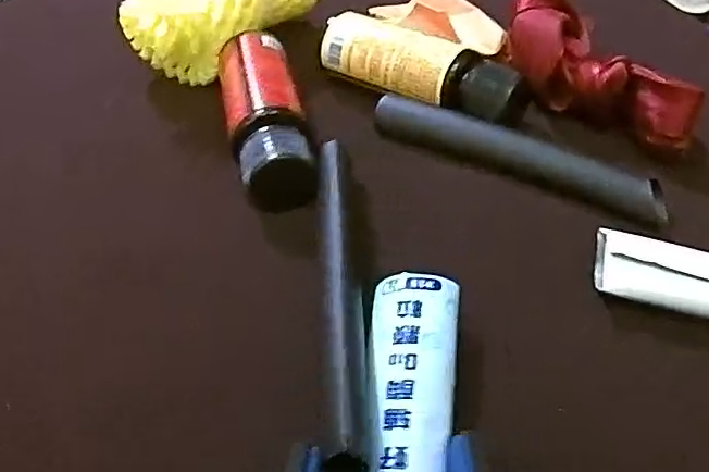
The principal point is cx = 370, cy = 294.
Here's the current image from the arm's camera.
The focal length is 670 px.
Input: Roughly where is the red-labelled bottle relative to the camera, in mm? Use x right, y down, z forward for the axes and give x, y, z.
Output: (-34, -54, 180)
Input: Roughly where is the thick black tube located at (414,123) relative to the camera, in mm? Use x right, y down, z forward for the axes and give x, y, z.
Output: (9, -52, 194)
